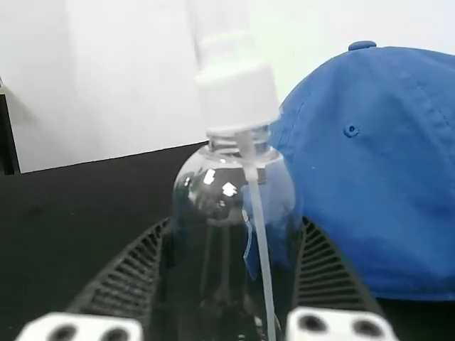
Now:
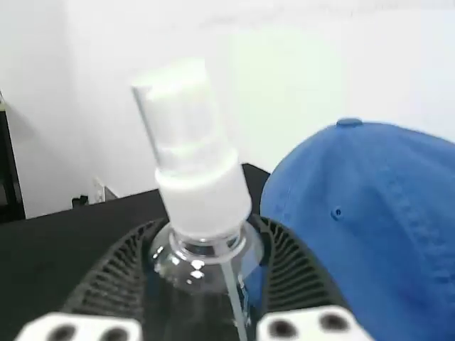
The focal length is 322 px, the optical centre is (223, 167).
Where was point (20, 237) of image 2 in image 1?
[10, 187]
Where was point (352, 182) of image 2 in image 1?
[368, 96]
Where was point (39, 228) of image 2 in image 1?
[30, 179]
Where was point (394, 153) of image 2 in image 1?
[416, 62]
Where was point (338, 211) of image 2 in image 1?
[352, 127]
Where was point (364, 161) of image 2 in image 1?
[382, 73]
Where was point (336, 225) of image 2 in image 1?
[350, 142]
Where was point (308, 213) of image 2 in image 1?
[319, 132]
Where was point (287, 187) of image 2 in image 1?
[295, 108]
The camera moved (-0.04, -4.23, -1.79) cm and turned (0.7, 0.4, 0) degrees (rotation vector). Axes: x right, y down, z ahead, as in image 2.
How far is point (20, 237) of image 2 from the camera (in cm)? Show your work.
Same point in image 1: (10, 187)
Lens distortion: small
With the camera's turn undone = (10, 187) rotated by (-0.7, -0.4, 0) degrees = (7, 191)
Disparity in y = 191 - 237 = -46 px
Pixels from centre = 191 - 167 = 24 px
Depth = (focal length * move down - pixels from centre * move ahead) / disparity = (322 * (-4.23) - 24 * (-1.79)) / (-46) = (-1362.06 - (-42.96)) / (-46) = -1319.1 / (-46) = 28.7 cm
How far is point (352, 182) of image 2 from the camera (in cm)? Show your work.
Same point in image 1: (368, 96)
Lens distortion: small
With the camera's turn undone = (368, 96) rotated by (-0.7, -0.4, 0) degrees = (365, 100)
Disparity in y = 100 - 182 = -82 px
Pixels from centre = 100 - 167 = -67 px
Depth = (focal length * move down - pixels from centre * move ahead) / disparity = (322 * (-4.23) - (-67) * (-1.79)) / (-82) = (-1362.06 - 119.93) / (-82) = -1481.99 / (-82) = 18.1 cm
